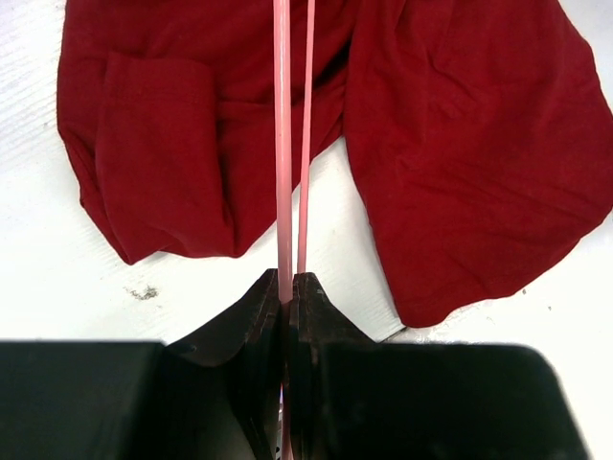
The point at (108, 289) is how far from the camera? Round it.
About 26 cm from the camera.

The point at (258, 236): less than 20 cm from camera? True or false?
false

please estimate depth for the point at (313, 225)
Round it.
It's 29 cm away.

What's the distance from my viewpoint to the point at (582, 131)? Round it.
It's 28 cm away.

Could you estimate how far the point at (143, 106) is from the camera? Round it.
It's about 22 cm away.

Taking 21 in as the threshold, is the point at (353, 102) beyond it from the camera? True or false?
false

